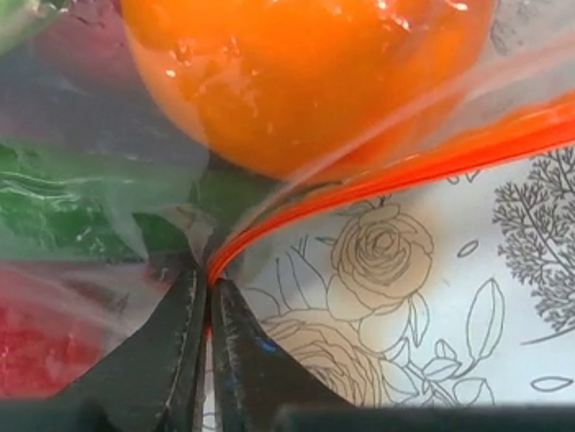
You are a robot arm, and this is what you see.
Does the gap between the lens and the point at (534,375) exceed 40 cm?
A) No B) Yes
A

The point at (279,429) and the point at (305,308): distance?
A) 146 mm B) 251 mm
A

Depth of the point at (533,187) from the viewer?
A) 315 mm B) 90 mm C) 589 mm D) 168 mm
D

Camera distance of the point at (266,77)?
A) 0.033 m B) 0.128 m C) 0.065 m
B

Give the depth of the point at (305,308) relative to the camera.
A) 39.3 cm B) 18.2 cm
B

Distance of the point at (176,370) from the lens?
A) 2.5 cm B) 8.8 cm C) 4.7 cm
B

